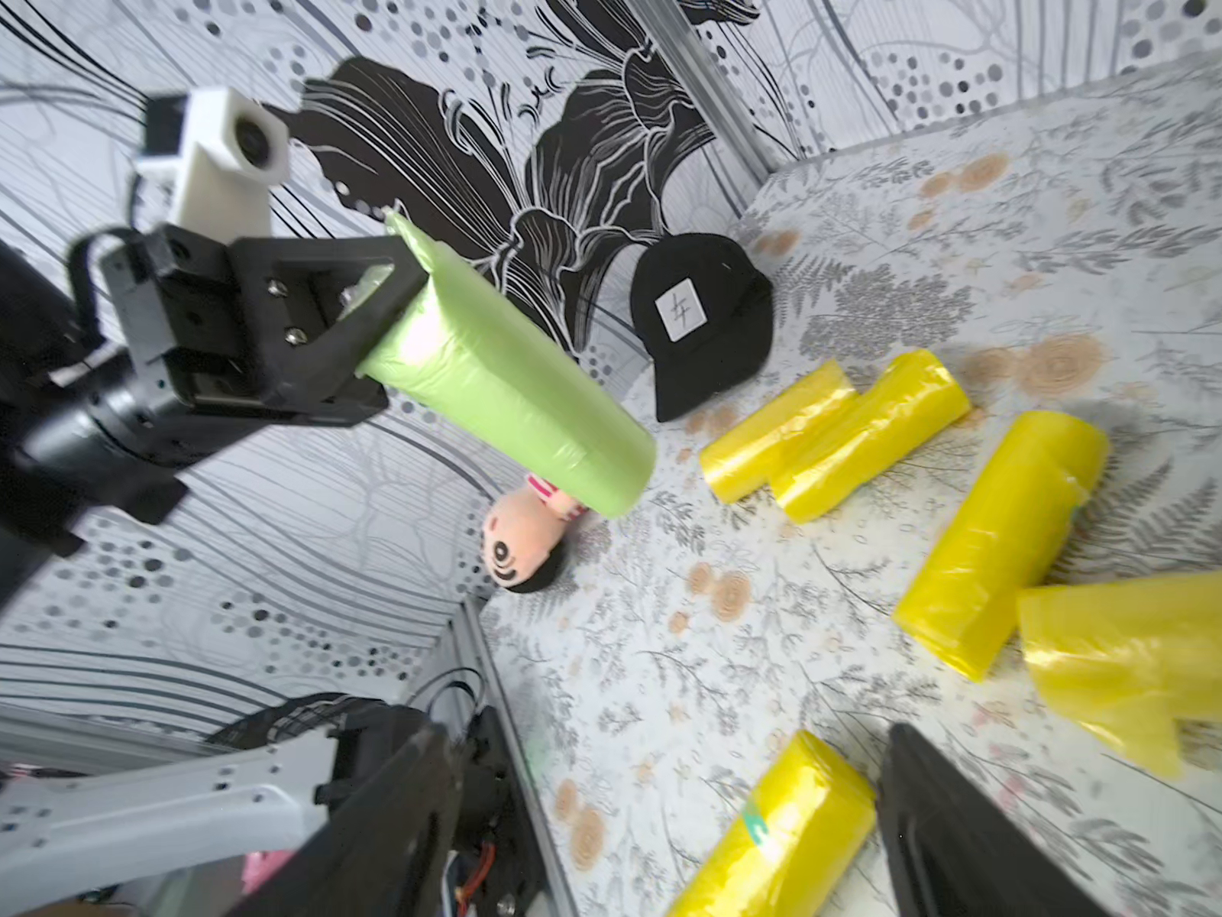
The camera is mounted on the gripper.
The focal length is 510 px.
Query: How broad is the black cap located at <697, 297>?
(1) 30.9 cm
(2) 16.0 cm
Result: (2) 16.0 cm
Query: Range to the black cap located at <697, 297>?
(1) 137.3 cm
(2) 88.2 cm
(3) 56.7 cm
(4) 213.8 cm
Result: (3) 56.7 cm
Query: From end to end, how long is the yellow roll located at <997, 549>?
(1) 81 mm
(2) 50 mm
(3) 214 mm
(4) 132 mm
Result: (4) 132 mm
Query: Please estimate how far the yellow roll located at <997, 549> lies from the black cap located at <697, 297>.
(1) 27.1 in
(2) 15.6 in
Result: (2) 15.6 in
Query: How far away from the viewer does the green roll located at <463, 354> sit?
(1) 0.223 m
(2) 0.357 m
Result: (1) 0.223 m
